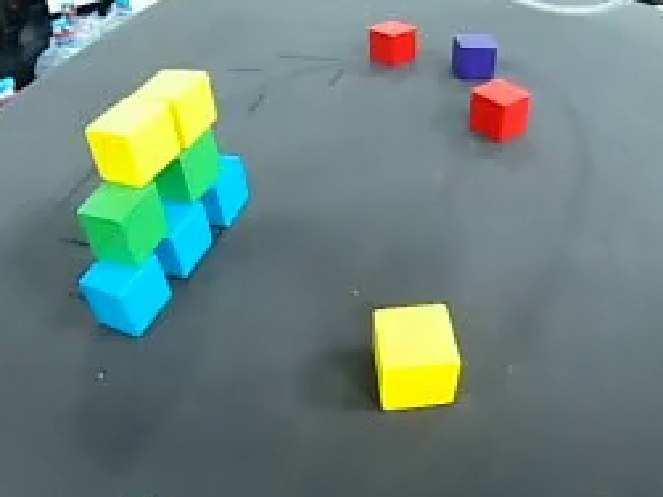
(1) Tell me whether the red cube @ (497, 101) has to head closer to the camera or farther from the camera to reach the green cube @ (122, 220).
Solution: closer
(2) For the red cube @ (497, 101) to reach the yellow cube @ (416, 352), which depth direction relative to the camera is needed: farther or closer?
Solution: closer
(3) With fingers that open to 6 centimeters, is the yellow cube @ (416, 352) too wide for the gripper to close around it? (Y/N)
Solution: N.
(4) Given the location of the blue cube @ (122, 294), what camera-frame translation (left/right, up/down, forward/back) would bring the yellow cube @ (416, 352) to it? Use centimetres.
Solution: left 13.1, up 2.4, forward 2.7
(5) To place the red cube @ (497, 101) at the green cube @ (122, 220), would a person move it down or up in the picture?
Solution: down
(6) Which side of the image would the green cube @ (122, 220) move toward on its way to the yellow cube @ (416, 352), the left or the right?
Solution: right
